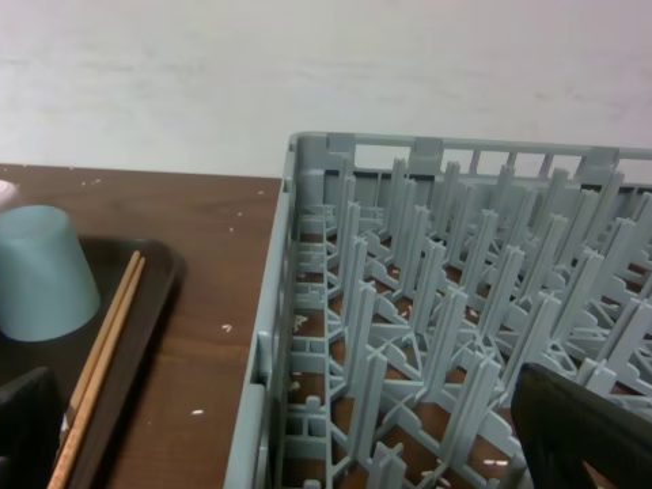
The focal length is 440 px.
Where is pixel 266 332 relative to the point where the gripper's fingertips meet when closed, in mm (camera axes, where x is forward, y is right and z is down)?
(110, -20, 6)

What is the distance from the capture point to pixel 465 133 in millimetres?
577

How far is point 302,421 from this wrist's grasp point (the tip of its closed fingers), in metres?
0.183

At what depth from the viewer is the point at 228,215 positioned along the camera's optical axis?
1.657 feet

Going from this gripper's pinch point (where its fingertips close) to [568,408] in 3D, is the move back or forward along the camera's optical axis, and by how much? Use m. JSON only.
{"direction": "back", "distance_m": 0.020}

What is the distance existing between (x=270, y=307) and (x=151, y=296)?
7.40 inches

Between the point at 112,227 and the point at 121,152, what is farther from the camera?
the point at 121,152

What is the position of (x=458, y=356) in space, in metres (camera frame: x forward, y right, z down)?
(0.319, 0.092, 0.079)

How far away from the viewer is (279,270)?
24.7 centimetres

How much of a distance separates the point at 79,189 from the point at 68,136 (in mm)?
96

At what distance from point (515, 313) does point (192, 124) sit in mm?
442

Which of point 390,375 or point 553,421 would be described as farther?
point 390,375

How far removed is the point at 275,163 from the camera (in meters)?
0.598

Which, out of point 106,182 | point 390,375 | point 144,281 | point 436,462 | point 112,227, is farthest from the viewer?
point 106,182

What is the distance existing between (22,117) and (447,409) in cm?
62.4

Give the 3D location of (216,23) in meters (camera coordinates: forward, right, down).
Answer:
(0.510, -0.130, -0.262)

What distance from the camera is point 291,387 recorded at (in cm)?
29.0

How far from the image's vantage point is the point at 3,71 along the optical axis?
1.741 feet

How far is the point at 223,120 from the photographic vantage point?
56.7 cm

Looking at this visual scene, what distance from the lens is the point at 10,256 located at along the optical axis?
0.282m

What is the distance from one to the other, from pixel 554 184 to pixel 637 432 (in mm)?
407

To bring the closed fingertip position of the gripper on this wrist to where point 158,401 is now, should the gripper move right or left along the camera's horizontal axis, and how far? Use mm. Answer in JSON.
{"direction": "left", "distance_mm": 102}

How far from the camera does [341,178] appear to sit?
0.488m

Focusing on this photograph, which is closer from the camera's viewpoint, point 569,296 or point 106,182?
point 569,296

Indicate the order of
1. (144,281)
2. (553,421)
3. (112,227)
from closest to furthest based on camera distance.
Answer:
(553,421), (144,281), (112,227)

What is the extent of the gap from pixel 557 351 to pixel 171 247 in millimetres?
348

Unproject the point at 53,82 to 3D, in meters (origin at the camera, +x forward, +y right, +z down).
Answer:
(0.538, -0.353, -0.211)
